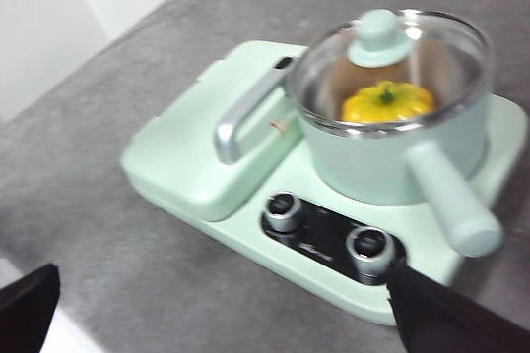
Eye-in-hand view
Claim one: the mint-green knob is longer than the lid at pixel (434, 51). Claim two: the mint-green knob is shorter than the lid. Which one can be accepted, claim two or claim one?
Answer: claim two
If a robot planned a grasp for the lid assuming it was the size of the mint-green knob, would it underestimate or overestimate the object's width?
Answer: underestimate
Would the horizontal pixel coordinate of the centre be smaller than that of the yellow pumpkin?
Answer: yes
